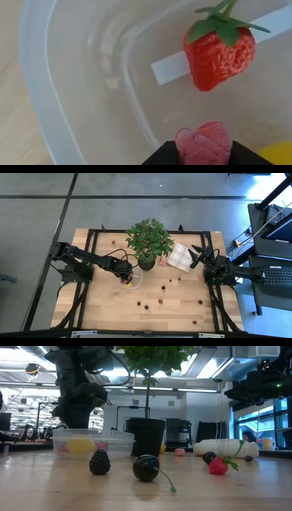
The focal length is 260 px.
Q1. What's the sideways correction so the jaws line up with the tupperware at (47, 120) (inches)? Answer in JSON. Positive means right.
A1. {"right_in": -3.0}

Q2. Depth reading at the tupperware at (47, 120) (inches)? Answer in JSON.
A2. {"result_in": 5.6}

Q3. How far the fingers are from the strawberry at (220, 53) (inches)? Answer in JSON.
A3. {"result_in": 1.7}

